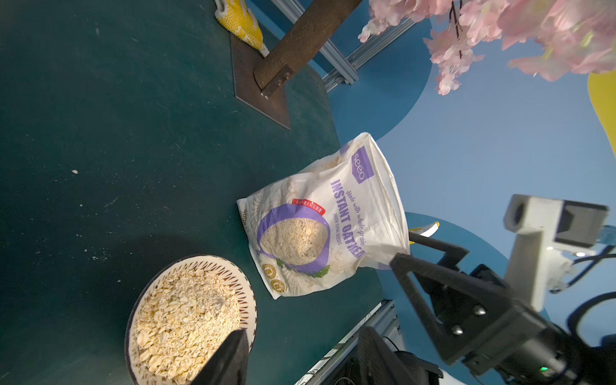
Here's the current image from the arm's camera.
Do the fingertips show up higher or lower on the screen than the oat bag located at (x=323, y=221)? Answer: lower
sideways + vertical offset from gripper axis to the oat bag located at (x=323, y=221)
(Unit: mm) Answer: 21 millimetres to the right / 27 millimetres down
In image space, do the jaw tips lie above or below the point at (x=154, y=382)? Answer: above
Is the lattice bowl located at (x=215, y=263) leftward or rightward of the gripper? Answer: left
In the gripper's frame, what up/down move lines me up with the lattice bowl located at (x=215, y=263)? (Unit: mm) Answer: 58 millimetres down
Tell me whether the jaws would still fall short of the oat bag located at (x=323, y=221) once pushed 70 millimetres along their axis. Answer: yes
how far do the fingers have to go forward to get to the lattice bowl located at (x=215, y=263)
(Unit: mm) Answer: 109 millimetres
